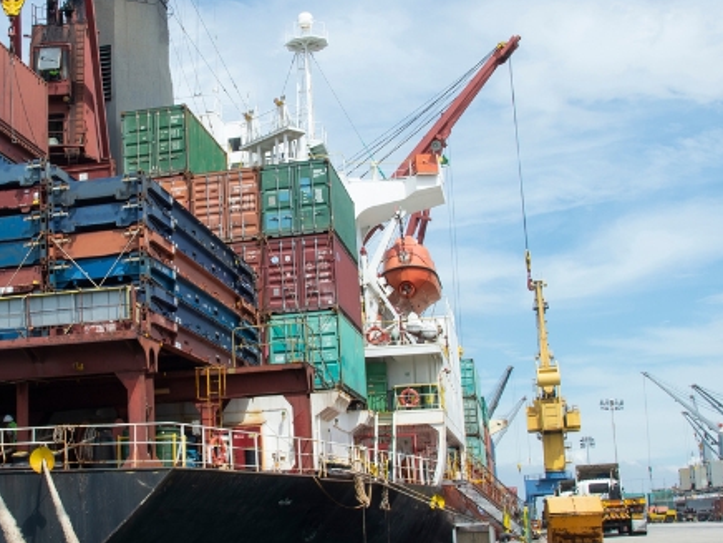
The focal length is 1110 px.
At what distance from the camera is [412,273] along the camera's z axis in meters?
39.7

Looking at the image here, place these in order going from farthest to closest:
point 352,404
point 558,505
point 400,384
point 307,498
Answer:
point 558,505 > point 400,384 > point 352,404 > point 307,498

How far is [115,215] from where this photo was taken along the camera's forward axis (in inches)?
750

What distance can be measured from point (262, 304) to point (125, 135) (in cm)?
783

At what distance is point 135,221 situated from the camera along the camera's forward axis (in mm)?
18938

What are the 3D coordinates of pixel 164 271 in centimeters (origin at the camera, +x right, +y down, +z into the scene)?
(-342, 0, 1907)

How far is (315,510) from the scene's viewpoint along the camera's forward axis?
19693 mm

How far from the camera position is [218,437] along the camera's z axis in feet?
65.7

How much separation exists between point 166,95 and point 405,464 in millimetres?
16773

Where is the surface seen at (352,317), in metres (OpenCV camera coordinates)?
(-0.29, 1.27, 31.00)

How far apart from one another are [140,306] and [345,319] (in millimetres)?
12688

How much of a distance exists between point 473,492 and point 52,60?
853 inches

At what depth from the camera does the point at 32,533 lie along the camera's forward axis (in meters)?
14.4

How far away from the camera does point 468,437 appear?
54.5 metres

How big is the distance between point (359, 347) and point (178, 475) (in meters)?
17.2

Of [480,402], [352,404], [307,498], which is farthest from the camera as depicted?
[480,402]

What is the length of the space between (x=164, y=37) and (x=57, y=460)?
28.6 meters

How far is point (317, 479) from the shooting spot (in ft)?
63.0

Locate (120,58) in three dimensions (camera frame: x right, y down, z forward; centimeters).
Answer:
(-913, -805, 4111)

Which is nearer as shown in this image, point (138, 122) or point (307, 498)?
point (307, 498)

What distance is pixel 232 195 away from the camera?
99.4 feet

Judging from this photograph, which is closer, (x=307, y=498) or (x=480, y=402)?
(x=307, y=498)

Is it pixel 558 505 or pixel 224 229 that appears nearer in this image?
pixel 224 229
